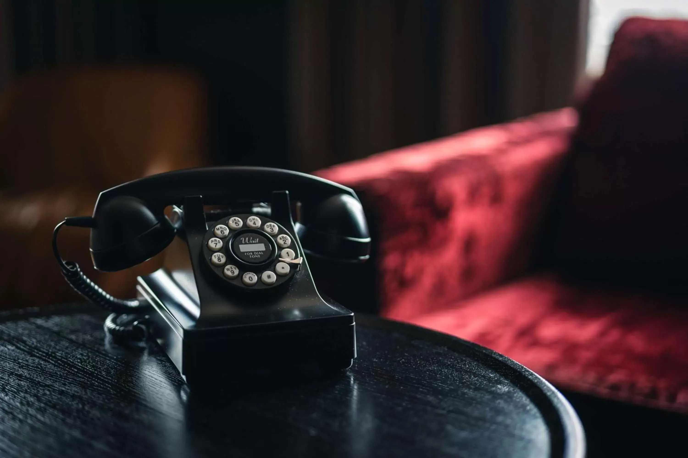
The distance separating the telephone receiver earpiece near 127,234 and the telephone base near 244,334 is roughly 13.2 centimeters.
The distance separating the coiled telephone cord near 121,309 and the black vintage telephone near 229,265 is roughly 17.2 centimeters.
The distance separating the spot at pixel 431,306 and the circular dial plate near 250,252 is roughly 47.5 centimeters.
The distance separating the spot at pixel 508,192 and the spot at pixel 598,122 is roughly 14.8 centimeters.
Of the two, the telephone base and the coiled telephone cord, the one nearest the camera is the telephone base.
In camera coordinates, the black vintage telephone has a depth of 88.0 centimeters.
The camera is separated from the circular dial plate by 89.1 centimeters.
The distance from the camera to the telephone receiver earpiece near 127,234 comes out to 88.7 centimeters.
